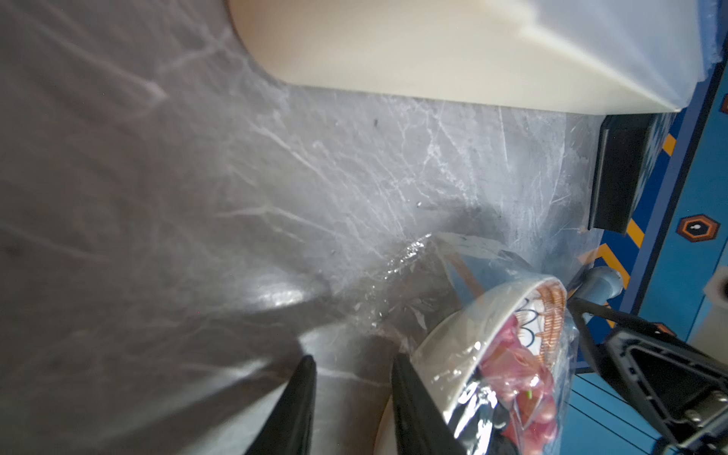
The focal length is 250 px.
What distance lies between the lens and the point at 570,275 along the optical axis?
37.8cm

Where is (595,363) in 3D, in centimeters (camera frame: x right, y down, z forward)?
(23.6, 12.8, 25.0)

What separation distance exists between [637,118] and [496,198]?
0.264 m

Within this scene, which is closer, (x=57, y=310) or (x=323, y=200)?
(x=57, y=310)

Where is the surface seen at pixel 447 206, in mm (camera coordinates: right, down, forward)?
(47, -8, 131)

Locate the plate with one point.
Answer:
(453,346)

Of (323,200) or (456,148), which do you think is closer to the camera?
(323,200)

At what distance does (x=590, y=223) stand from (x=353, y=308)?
0.431m

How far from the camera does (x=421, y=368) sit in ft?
0.350

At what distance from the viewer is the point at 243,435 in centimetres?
8.6

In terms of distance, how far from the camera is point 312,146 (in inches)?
3.08

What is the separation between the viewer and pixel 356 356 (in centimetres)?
11.2

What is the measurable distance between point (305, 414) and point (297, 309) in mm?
29

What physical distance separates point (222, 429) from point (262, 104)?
93mm

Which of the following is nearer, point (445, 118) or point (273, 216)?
point (273, 216)

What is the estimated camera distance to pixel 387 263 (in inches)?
4.37

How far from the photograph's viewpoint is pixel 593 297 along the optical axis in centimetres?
38.3

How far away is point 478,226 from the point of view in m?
0.157
